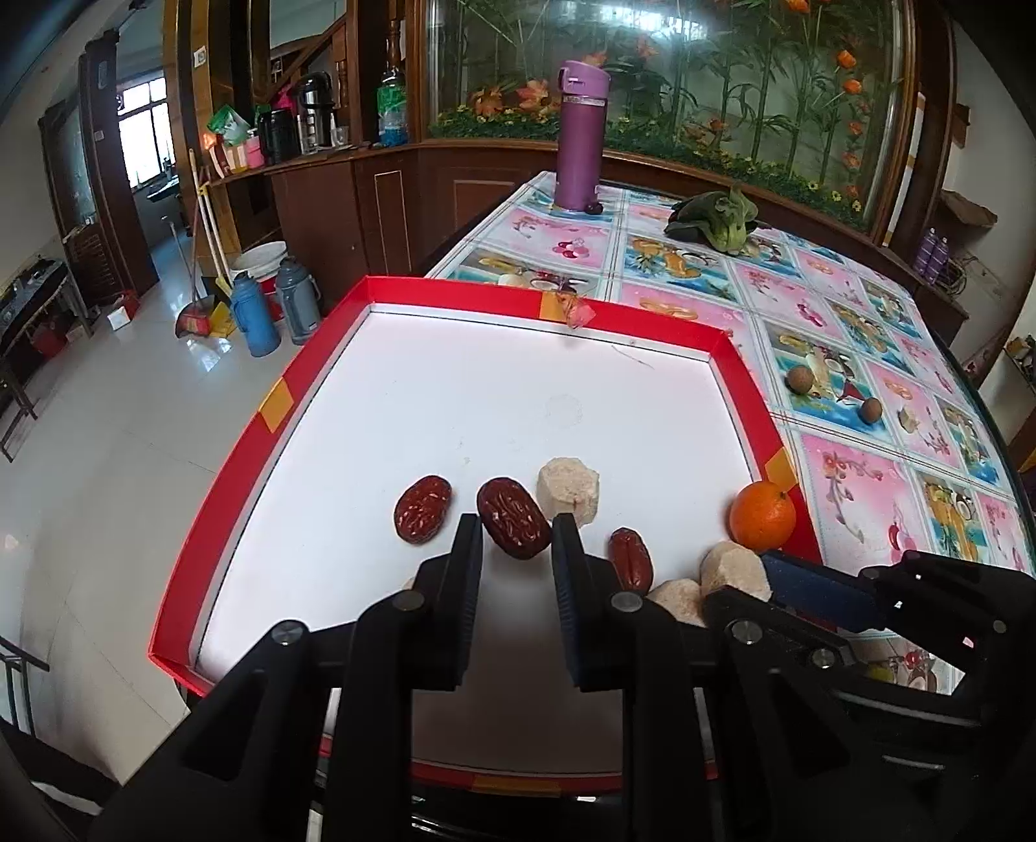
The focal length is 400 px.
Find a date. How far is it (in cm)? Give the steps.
Location: (516, 524)
Edges: (487, 481), (536, 554)
Apparent size = sqrt((536 - 487)^2 + (554 - 481)^2) = 88 px
Physical size ≈ 2.7 cm
Distance from the camera = focal length * physical size / apparent size = 400 * 2.7 / 88 = 12.3 cm
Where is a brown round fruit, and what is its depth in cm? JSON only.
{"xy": [800, 378], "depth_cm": 24.6}
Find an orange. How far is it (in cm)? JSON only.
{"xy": [761, 519], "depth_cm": 14.7}
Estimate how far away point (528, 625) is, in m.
0.136
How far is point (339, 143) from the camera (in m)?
1.162
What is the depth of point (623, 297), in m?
0.328
